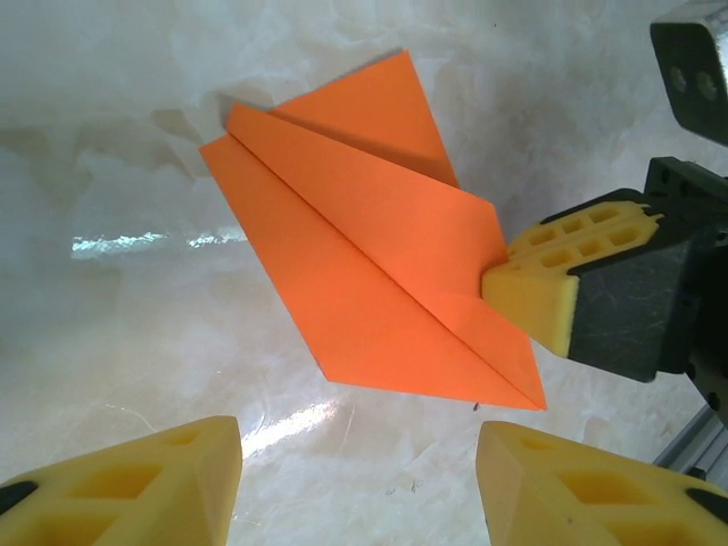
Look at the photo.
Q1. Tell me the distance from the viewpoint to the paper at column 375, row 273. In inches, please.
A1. 6.5

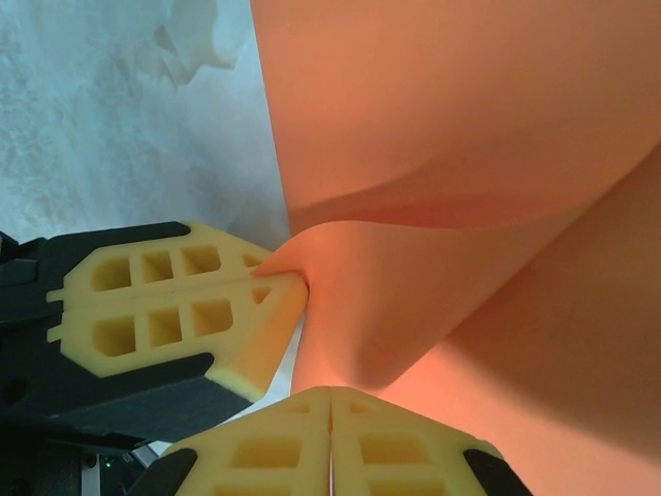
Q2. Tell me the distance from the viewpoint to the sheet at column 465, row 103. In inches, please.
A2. 3.2

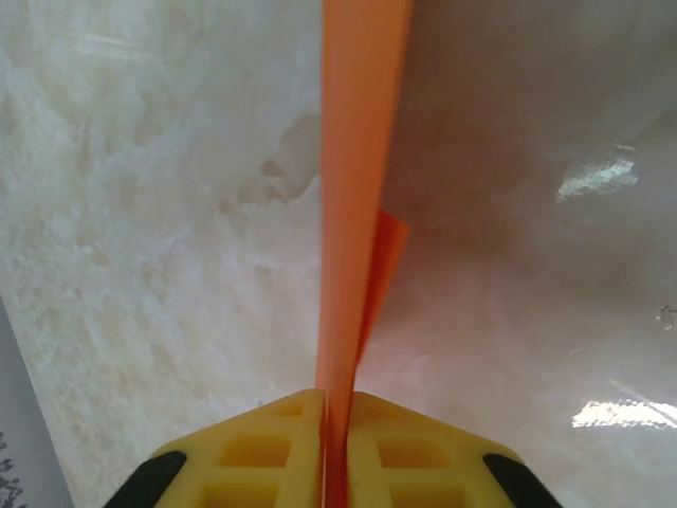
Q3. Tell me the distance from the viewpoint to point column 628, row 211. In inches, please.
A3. 4.0

